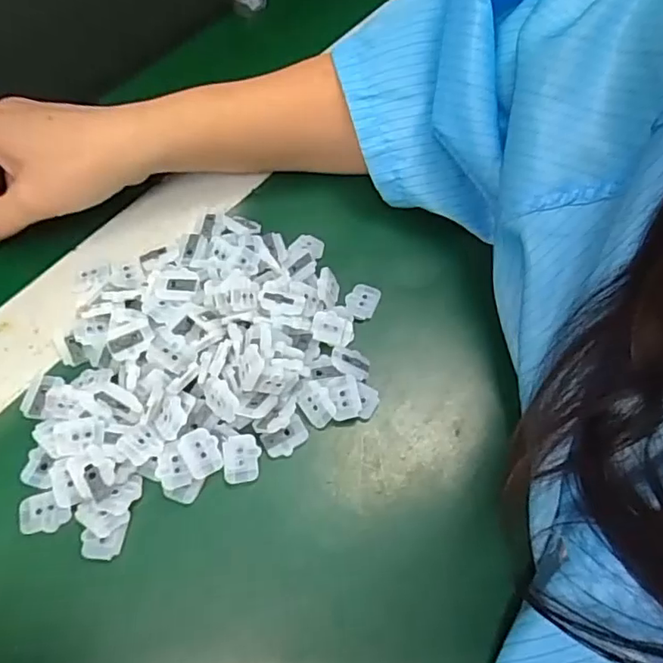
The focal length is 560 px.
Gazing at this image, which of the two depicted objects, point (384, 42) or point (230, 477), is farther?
point (384, 42)

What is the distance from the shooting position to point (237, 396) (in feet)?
0.91

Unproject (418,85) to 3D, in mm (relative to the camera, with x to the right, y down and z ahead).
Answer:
(49, -137, 301)

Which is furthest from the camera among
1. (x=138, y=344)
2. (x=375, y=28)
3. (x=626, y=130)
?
(x=375, y=28)

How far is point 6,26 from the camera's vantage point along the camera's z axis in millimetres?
525

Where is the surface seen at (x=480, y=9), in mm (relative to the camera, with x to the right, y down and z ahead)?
(72, -156, 259)

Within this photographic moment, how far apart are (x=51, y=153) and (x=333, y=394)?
0.615ft

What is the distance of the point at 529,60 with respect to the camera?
9.62 inches

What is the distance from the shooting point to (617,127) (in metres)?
0.24

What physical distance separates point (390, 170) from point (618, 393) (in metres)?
0.17

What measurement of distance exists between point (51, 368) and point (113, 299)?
0.153 feet

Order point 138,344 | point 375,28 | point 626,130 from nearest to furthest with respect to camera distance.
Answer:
point 626,130 < point 138,344 < point 375,28

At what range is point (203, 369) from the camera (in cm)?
27.7

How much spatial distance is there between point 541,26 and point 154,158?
209mm

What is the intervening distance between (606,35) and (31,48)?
0.54 meters

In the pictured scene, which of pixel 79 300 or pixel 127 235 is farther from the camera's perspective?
pixel 127 235

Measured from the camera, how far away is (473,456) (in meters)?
0.29

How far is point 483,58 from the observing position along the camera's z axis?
265mm

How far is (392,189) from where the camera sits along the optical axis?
319 mm

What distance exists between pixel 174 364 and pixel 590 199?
0.694 ft

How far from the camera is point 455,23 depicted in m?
0.27

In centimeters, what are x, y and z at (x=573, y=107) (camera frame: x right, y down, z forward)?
(10.9, -10.2, 24.2)

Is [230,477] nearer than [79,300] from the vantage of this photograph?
Yes
